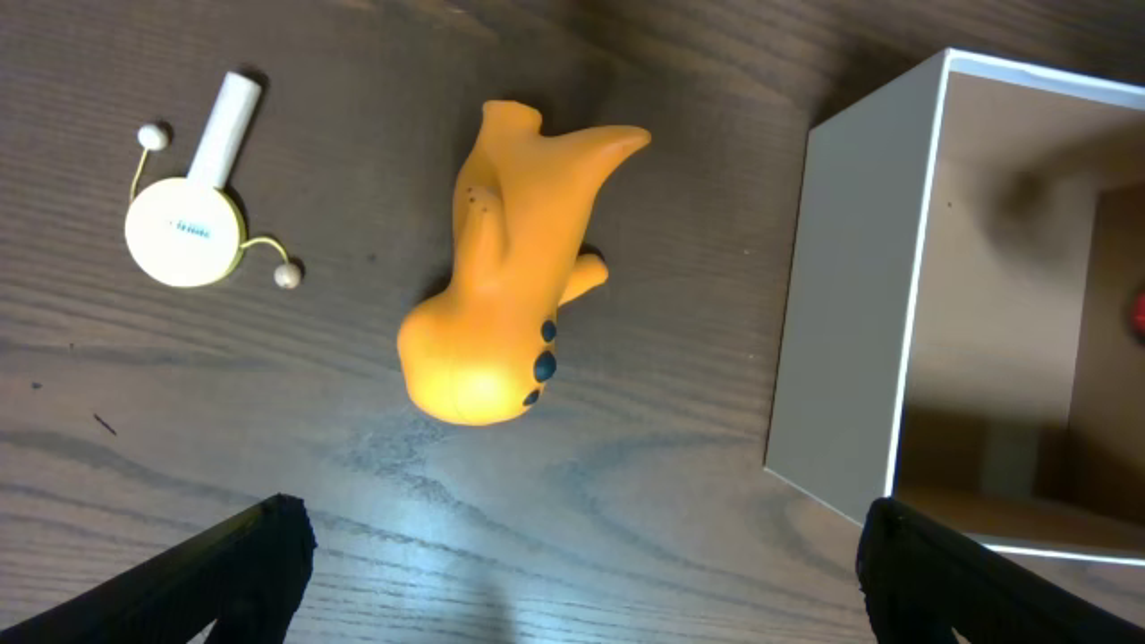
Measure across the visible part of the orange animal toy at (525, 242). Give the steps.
Physical size ≈ 13.0 cm
Opposite edges: (457, 423), (567, 134)
Size in pixels = √((567 − 457)² + (423 − 134)²) = 309 px
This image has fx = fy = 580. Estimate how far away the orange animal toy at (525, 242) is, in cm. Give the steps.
Distance = focal length × physical size ÷ size in pixels = 580 × 13.0 ÷ 309 = 24.4 cm
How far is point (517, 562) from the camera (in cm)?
30.0
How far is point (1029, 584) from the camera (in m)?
0.064
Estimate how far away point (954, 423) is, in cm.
33.0
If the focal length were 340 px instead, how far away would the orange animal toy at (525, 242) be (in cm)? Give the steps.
Distance = focal length × physical size ÷ size in pixels = 340 × 13.0 ÷ 309 = 14.3 cm
